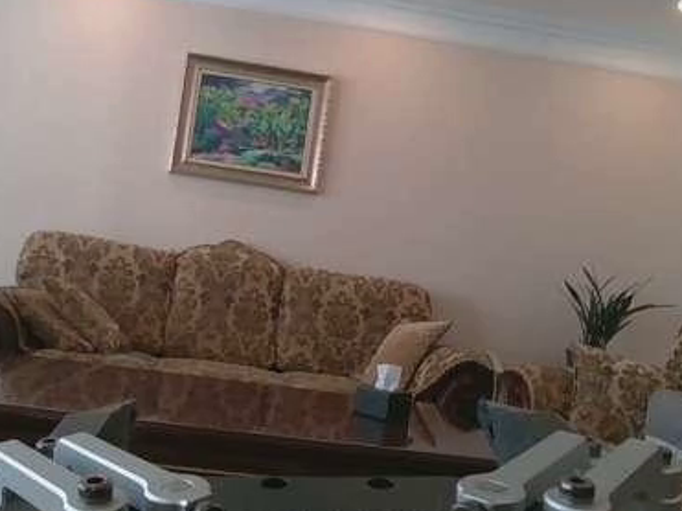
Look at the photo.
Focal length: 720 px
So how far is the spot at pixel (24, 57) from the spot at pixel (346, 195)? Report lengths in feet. 6.0 feet
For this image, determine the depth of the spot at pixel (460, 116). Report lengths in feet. 13.0 feet
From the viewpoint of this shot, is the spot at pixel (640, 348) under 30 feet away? yes
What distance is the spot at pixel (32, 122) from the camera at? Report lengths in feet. 11.7 feet
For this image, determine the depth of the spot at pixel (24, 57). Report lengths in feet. 11.7 feet
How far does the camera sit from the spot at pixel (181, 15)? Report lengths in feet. 12.2 feet
